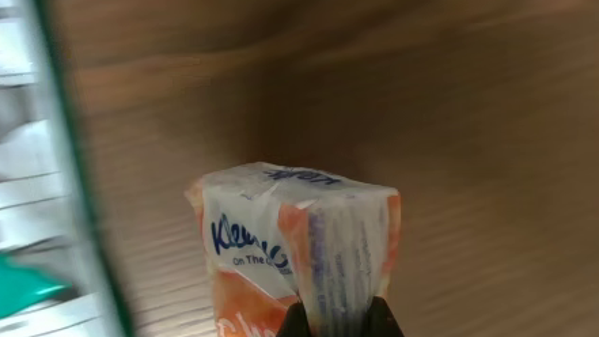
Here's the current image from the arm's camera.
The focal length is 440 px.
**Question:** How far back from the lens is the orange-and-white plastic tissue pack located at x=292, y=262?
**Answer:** 9.0 cm.

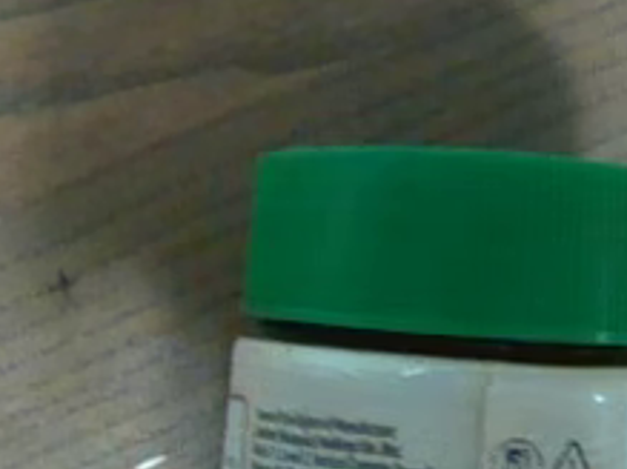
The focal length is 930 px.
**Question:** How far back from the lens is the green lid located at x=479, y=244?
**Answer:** 10.6 cm.

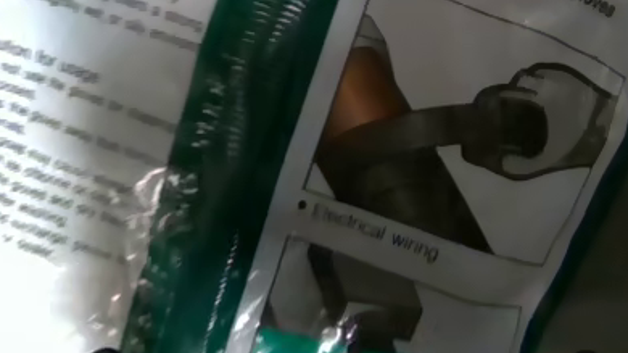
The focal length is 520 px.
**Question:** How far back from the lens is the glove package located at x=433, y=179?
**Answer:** 9.1 cm.

